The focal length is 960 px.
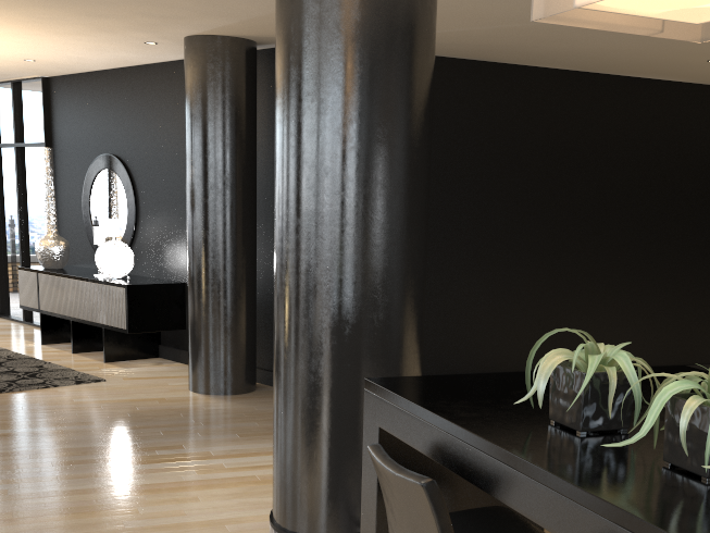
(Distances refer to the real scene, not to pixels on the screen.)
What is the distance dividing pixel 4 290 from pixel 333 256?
9292mm

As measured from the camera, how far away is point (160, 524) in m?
4.61

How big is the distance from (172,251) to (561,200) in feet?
11.9

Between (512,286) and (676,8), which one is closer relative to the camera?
(676,8)

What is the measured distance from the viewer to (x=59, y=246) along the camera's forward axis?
10.1 m

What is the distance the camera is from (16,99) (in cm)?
1147

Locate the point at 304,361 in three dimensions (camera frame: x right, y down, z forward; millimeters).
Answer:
(-199, 376, 3810)

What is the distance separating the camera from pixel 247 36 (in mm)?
7572

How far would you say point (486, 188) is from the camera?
8283 mm

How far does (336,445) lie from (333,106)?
51.5 inches

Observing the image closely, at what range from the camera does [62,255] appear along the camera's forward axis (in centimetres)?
1018

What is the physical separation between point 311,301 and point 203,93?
13.8 ft

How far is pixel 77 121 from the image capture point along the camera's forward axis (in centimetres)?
1049

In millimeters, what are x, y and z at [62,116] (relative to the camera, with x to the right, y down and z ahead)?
(-3078, -1541, 10735)

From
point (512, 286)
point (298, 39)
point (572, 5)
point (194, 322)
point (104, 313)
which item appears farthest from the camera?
point (104, 313)

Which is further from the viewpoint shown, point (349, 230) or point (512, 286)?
point (512, 286)

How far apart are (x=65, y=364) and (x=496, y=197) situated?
4.19m

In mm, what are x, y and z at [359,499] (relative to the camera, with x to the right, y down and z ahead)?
(14, 957, 3880)

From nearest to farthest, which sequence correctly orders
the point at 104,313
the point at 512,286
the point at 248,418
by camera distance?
the point at 248,418, the point at 512,286, the point at 104,313

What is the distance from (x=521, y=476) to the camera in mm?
1951

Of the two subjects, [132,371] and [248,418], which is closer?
[248,418]

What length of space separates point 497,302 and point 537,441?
250 inches

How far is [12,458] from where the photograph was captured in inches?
226
